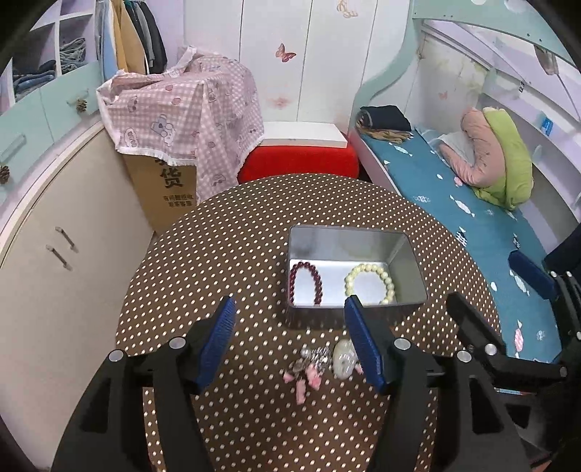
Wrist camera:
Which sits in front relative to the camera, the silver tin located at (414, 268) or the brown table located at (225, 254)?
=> The silver tin
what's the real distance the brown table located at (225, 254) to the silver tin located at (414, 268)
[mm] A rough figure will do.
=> 242 mm
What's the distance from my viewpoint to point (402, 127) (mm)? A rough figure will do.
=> 1191 mm
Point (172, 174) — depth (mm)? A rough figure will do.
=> 843 mm
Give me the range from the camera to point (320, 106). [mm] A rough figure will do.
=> 1345 mm
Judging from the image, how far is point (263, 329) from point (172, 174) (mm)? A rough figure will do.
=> 870 mm
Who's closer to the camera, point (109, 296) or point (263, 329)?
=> Point (263, 329)
